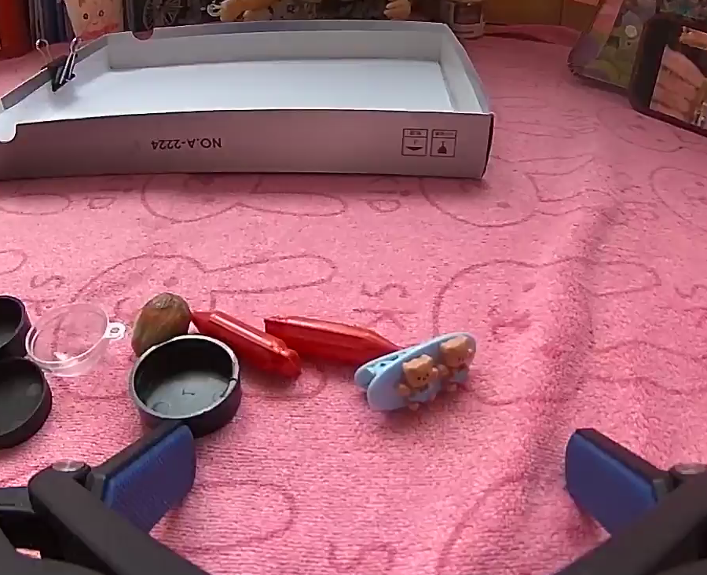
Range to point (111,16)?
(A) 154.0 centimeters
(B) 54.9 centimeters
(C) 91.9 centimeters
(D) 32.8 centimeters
B
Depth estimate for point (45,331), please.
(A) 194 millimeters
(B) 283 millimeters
A
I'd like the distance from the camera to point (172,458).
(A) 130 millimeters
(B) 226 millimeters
A
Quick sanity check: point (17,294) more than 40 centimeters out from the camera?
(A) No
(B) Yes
A
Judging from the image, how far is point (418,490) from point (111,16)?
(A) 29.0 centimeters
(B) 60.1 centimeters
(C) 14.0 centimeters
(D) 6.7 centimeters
B
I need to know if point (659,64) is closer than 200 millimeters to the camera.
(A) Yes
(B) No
B
